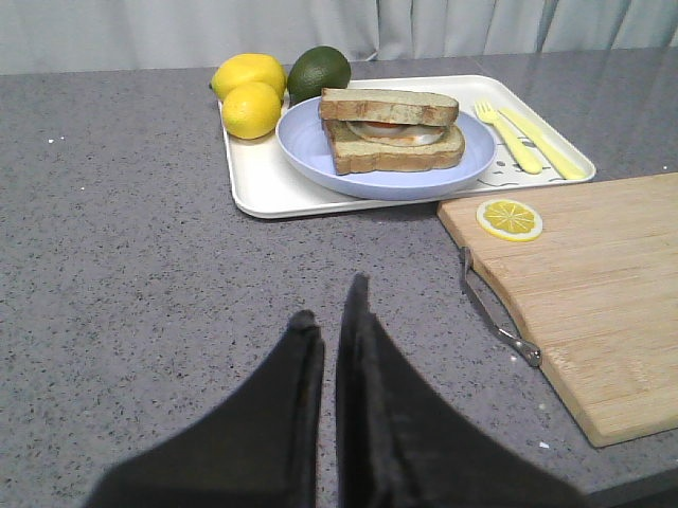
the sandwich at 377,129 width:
0.080 m.
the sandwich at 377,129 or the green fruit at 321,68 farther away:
The green fruit.
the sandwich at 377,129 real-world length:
0.147 m.
